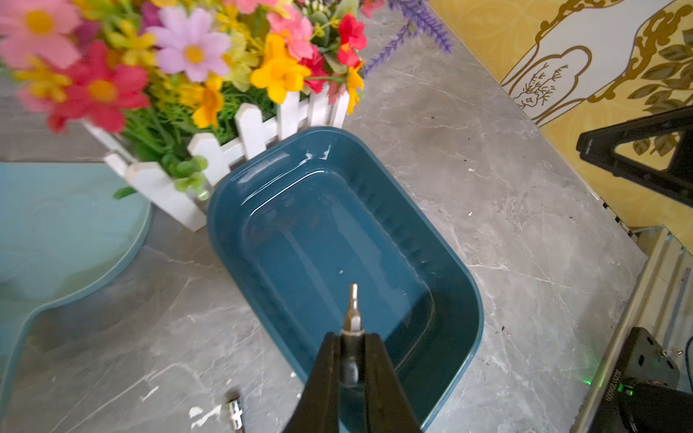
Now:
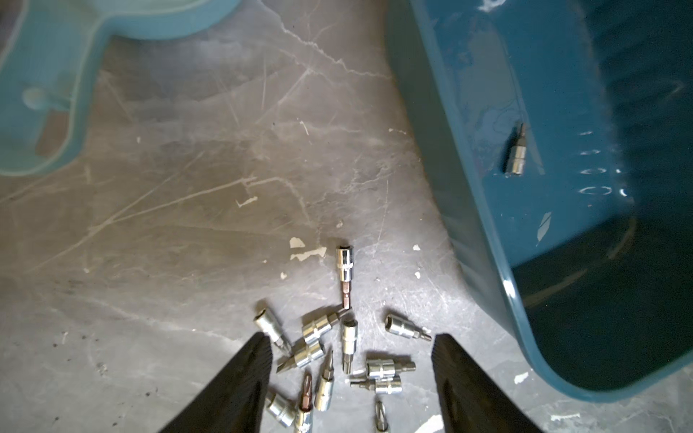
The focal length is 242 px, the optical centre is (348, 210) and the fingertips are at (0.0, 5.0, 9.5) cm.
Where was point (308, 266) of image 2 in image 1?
[208, 427]
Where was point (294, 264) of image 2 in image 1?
[196, 430]
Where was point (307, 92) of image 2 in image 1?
[190, 293]
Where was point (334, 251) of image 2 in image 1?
[227, 406]
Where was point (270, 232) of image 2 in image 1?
[172, 411]
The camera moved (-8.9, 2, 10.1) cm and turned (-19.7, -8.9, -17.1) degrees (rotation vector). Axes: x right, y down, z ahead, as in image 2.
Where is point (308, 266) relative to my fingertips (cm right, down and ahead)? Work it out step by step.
Same point in image 1: (208, 427)
Lens distortion: small
With the camera's turn undone = (208, 427) rotated by (19.7, 8.9, 17.1) degrees = (240, 269)
Disparity in x = 240 − 308 = -68 px
Pixels from centre = 240 − 348 = -108 px
Depth = (focal length × move right − pixels from centre × move ahead) / disparity = (242 × (-8.9) − (-108) × 10.1) / (-68) = (-2153.8 − (-1090.8)) / (-68) = -1063 / (-68) = 15.6 cm
Right of the camera ≈ -2.5 cm
Down from the camera ≈ 3.4 cm
From the fingertips = (right, down, depth) − fingertips = (-2.5, 3.4, 15.6) − (0.0, 5.0, 9.5) = (-2.5, -1.6, 6.1) cm
Between the fingers? no
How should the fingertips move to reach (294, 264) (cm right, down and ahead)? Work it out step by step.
Same point in image 1: (196, 430)
Lens distortion: small
With the camera's turn undone = (196, 430) rotated by (19.7, 8.9, 17.1) degrees = (232, 267)
Disparity in x = 232 − 294 = -62 px
Pixels from centre = 232 − 348 = -116 px
Depth = (focal length × move right − pixels from centre × move ahead) / disparity = (242 × (-8.9) − (-116) × 10.1) / (-62) = (-2153.8 − (-1171.6)) / (-62) = -982.2 / (-62) = 15.8 cm
Right of the camera ≈ -3.5 cm
Down from the camera ≈ 3.3 cm
From the fingertips = (right, down, depth) − fingertips = (-3.5, 3.3, 15.8) − (0.0, 5.0, 9.5) = (-3.5, -1.7, 6.3) cm
Between the fingers? no
